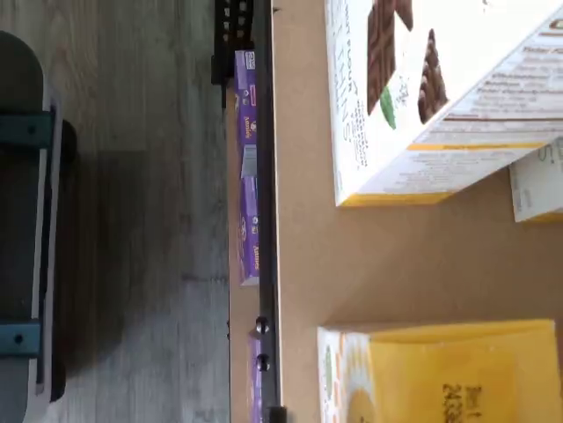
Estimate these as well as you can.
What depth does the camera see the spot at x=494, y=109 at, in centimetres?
14.5 cm
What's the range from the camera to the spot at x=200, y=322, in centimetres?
95.6 cm
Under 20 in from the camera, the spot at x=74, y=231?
nope
